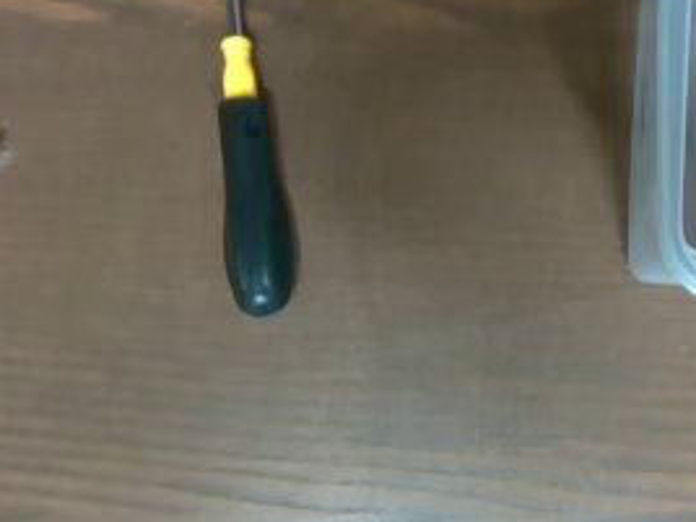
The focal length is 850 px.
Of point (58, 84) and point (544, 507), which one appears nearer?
point (544, 507)

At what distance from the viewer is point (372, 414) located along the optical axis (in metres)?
0.311

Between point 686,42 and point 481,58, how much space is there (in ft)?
0.257

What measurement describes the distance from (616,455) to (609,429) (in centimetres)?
1.0

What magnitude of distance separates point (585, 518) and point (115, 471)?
0.173m

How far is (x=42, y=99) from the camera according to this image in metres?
0.335

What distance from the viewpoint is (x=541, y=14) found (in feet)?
1.040

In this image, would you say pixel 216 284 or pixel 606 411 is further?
pixel 216 284

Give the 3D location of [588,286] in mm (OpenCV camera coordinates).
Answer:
(90, 10, 306)

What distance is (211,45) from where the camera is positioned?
13.00 inches

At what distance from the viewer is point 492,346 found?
0.308 meters

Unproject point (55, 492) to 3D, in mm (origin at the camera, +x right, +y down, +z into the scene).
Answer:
(-105, 85, 321)

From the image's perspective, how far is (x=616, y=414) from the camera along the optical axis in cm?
30.0

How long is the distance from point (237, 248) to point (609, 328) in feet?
0.455

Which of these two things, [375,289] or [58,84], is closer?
[375,289]

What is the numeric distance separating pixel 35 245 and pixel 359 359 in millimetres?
126

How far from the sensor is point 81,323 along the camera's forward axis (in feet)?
1.069

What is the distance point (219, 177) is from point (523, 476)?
157 millimetres

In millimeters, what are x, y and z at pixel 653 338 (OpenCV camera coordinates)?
(114, 29, 301)

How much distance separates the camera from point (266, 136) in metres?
0.319

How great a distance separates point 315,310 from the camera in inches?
12.46
